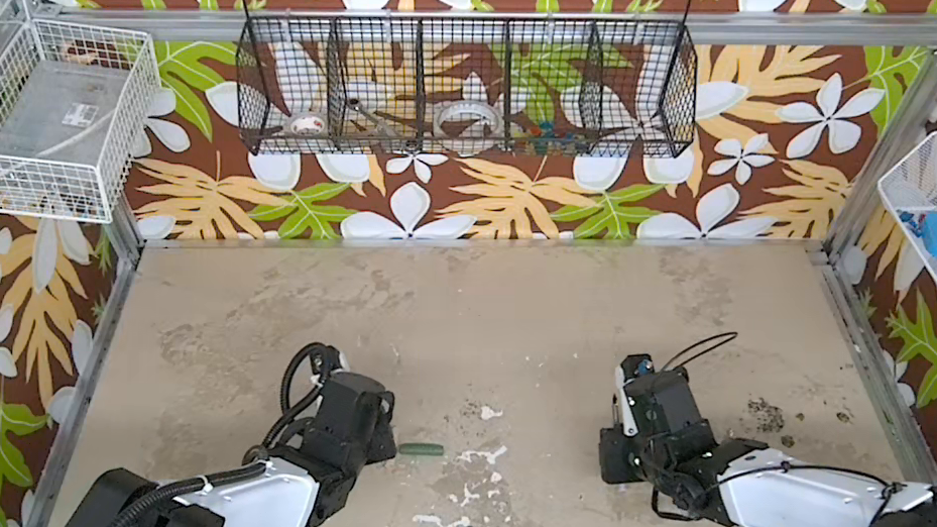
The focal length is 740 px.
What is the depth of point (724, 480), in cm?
65.6
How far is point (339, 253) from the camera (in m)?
1.228
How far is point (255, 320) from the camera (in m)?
1.129
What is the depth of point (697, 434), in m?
0.742
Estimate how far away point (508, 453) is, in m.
0.983
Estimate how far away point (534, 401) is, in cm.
104.6
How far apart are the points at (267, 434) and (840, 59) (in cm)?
89.2
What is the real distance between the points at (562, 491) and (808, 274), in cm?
58.8
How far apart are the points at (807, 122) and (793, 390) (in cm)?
39.6
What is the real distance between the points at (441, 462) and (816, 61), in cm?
74.4
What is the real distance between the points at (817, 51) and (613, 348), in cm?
48.7
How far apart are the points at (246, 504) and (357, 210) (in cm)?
72.2
